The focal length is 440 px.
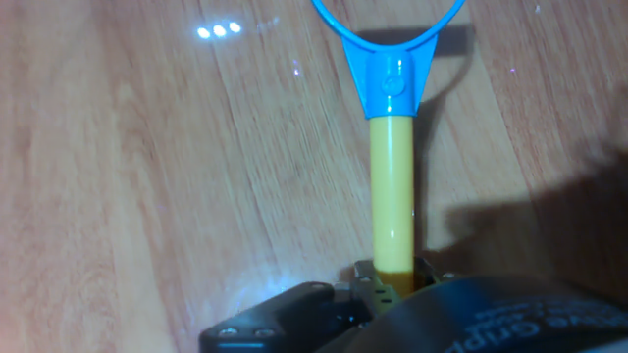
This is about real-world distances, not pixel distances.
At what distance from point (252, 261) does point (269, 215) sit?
3.2 centimetres

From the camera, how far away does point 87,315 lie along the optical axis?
289 millimetres

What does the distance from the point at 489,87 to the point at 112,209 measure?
10.63 inches

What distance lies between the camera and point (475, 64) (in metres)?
0.31

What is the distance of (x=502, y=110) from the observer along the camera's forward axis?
298mm

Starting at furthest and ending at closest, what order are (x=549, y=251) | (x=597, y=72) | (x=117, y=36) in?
(x=117, y=36) > (x=597, y=72) > (x=549, y=251)

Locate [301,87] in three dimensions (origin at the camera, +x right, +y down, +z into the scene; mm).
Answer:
(-13, -65, 315)

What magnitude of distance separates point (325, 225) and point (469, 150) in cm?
10.8

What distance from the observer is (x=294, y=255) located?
11.36 inches

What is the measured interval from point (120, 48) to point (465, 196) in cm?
27.1

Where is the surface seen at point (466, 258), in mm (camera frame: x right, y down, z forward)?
(92, 50, 279)

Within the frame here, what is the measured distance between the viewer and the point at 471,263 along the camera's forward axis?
10.95 inches

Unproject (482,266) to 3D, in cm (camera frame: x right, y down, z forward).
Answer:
(10.1, 5.5, 27.7)

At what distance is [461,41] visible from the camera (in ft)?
1.02

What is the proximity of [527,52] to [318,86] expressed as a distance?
0.476ft

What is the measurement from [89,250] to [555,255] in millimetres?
301

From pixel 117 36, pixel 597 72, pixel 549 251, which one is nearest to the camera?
pixel 549 251

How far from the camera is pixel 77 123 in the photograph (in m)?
0.32

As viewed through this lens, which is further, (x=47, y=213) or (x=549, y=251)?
(x=47, y=213)

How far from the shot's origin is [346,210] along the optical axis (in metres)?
0.29

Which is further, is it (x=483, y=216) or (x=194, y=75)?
(x=194, y=75)

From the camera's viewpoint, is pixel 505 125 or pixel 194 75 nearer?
pixel 505 125

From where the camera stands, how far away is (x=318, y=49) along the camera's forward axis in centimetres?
32.1
